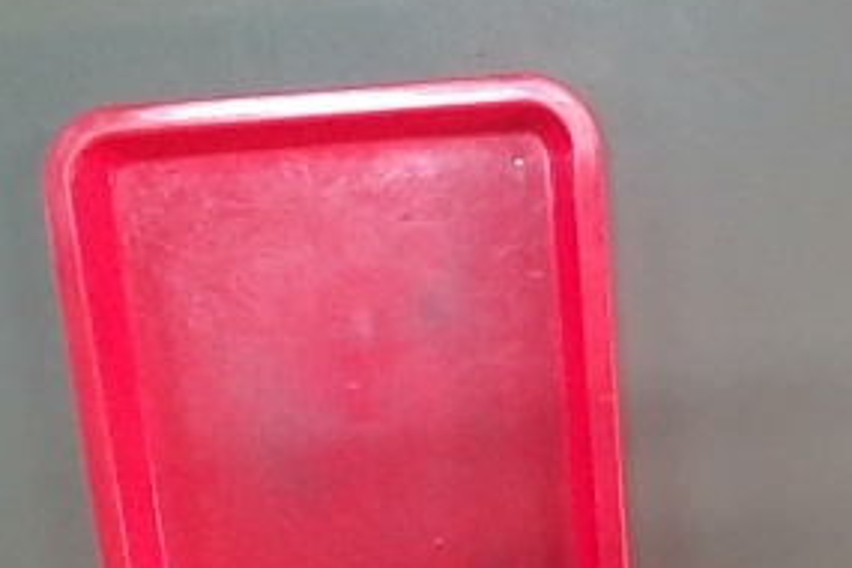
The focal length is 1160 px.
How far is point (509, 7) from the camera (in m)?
0.558
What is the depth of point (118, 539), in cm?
58.4
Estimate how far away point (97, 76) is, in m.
0.560
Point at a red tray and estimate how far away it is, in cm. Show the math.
Pixel: (333, 294)
Edges: (86, 439), (613, 398)
Size in the image = √((613 − 86)² + (439 − 398)²) = 529 px
Physical size ≈ 26.2 cm
Distance = focal length × physical size / size in the image = 1160 × 26.2 / 529 = 57.5 cm
